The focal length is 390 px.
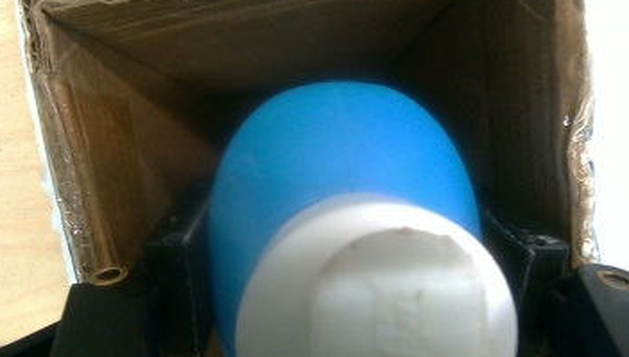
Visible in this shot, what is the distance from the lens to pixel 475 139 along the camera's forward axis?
0.093 m

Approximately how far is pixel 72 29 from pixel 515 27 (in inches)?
3.56

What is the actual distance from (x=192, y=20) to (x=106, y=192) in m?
0.043

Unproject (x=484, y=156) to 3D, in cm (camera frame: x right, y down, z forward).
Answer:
(3.9, -0.5, 9.0)

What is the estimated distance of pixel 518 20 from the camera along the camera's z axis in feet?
0.270

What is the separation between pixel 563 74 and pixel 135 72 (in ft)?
0.287

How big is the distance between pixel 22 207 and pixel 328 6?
0.916ft

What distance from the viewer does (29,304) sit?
263 millimetres

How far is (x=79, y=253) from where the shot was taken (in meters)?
0.067

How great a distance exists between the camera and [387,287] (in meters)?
0.056

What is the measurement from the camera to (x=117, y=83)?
82 mm

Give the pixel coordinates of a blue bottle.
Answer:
(339,171)

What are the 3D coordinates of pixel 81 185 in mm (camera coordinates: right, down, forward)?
(-47, 1, 77)

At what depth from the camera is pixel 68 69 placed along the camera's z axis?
0.075 metres

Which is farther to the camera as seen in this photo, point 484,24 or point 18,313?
point 18,313

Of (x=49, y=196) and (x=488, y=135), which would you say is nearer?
(x=488, y=135)

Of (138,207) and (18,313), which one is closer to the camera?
(138,207)

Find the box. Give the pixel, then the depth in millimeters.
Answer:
(276, 36), 89 millimeters

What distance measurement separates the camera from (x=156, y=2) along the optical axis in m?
0.072

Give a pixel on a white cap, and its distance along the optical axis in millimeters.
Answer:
[379,305], 56 millimeters
